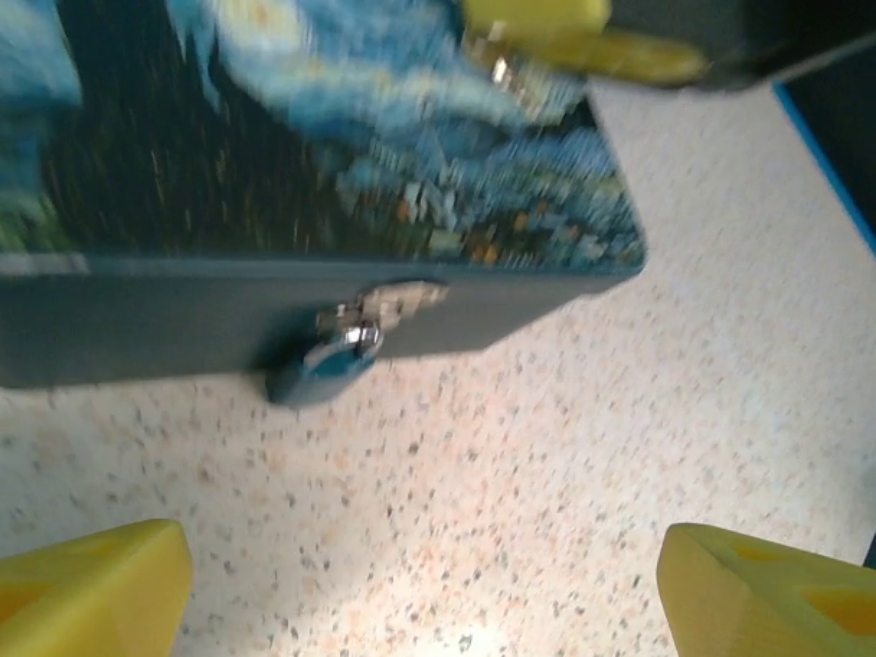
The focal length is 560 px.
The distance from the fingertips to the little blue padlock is 7 centimeters.
